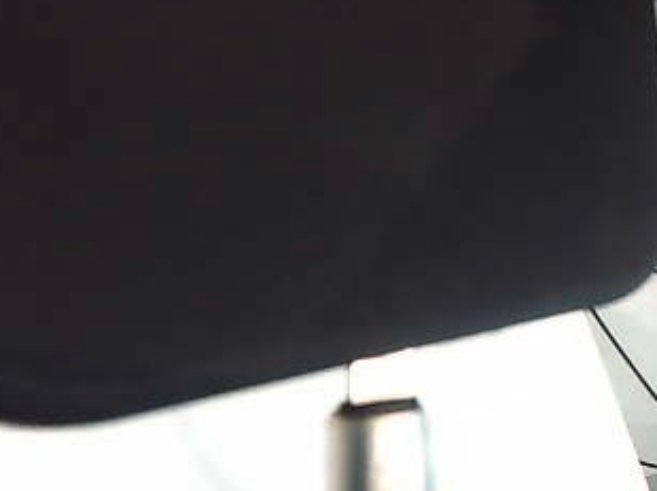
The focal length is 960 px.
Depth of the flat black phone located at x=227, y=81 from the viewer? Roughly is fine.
78 millimetres.
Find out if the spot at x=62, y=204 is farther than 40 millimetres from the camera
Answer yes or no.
Yes.
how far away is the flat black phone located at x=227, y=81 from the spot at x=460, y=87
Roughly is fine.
23 millimetres.
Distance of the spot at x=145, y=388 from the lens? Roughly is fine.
74 millimetres.
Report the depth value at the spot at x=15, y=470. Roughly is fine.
260 millimetres.
